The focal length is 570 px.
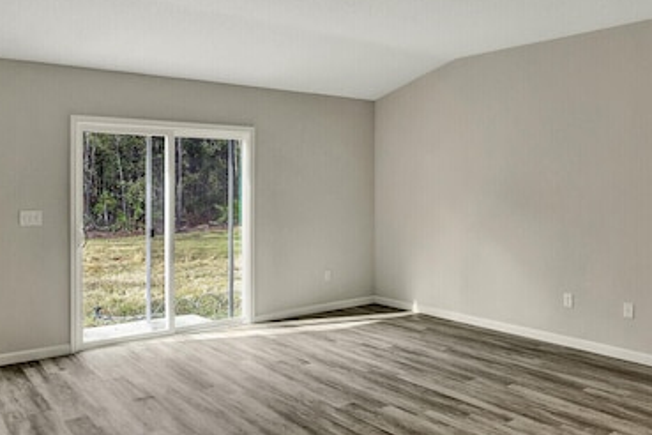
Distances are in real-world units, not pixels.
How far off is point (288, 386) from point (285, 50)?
292 centimetres

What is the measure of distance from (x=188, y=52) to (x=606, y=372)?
428 centimetres

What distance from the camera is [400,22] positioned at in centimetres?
464

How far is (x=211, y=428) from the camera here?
3409 millimetres

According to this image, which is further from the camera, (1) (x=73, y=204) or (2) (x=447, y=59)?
(2) (x=447, y=59)

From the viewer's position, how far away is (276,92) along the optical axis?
6194 mm

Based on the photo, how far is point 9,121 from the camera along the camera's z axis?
4.49 meters

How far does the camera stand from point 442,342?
542 cm

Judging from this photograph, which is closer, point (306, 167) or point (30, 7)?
point (30, 7)

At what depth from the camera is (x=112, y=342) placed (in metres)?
5.13

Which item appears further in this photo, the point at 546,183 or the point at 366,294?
the point at 366,294

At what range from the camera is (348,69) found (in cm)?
590

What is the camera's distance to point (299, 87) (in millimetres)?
6226

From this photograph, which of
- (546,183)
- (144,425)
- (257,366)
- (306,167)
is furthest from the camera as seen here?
(306,167)

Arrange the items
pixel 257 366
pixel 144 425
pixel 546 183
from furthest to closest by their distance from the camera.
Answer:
pixel 546 183
pixel 257 366
pixel 144 425

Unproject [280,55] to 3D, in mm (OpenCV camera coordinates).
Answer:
(-438, -1515, 5244)

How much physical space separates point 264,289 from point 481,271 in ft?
7.45

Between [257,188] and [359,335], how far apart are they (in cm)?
184

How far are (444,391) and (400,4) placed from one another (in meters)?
2.81

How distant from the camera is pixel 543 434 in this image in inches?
136

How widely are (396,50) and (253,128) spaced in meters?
1.67

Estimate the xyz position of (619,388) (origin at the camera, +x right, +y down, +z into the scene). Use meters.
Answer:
(2.08, 1.21, 4.28)

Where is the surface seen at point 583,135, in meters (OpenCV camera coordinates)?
(2.25, -0.73, 5.16)
